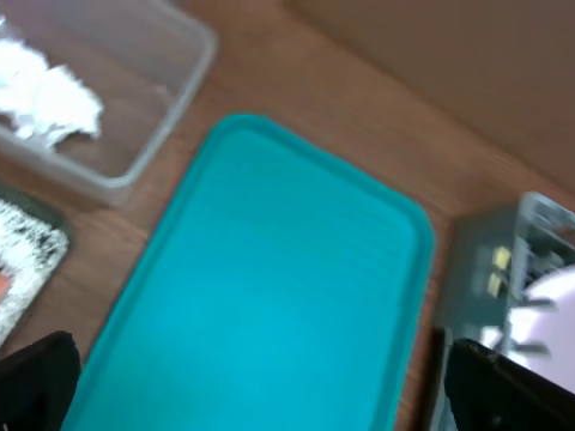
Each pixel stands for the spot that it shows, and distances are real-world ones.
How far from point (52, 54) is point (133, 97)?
0.094 m

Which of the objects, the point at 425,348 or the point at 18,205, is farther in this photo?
the point at 425,348

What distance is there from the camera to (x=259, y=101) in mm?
481

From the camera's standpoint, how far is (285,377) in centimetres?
39.4

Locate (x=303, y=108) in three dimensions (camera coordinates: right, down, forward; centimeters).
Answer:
(2.0, -13.8, 50.4)

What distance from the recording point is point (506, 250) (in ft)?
1.445

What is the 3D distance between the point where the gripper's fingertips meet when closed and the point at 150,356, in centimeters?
30.0

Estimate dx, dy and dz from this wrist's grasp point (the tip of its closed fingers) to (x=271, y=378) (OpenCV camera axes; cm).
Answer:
(-1.0, 13.0, 29.4)

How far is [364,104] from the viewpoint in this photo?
0.544m

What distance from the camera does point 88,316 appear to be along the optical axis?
1.123ft

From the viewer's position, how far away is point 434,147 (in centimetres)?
57.0

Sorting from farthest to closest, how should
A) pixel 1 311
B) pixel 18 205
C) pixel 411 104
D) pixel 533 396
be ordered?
pixel 411 104 > pixel 18 205 > pixel 1 311 > pixel 533 396

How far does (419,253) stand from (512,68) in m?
0.261

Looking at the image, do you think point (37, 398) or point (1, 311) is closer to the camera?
point (37, 398)

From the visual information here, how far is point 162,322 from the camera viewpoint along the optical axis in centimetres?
36.5

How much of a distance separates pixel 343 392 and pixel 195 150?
1.004 feet

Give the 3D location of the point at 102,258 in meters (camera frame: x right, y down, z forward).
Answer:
(-0.177, 0.041, 0.361)

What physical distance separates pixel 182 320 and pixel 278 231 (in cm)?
14.0

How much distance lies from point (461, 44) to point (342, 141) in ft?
0.628

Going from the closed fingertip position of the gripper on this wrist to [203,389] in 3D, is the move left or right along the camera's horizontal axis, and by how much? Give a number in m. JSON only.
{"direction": "left", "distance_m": 0.073}

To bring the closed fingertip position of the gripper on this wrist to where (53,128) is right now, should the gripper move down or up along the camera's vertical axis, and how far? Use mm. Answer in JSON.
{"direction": "up", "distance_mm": 115}

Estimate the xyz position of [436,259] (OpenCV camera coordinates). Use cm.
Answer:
(19.1, 5.7, 51.3)

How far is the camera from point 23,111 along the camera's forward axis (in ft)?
1.096

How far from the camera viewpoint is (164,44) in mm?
390

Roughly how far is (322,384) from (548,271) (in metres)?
0.320

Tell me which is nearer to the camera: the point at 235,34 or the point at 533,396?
the point at 533,396

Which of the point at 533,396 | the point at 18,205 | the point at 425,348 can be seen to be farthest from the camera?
the point at 425,348
